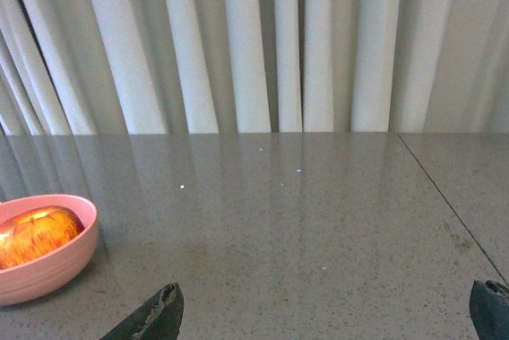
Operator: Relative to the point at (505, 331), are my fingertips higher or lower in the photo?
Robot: Higher.
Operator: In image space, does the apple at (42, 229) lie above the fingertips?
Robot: Yes.
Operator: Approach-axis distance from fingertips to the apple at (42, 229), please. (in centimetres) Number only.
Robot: 18.8
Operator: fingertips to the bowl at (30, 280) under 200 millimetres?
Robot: No.
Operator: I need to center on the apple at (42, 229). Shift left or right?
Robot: left
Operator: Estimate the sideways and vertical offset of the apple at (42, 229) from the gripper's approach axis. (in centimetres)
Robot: 22.7 left; 10.2 down
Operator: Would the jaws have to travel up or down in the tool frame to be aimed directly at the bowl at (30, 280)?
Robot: down
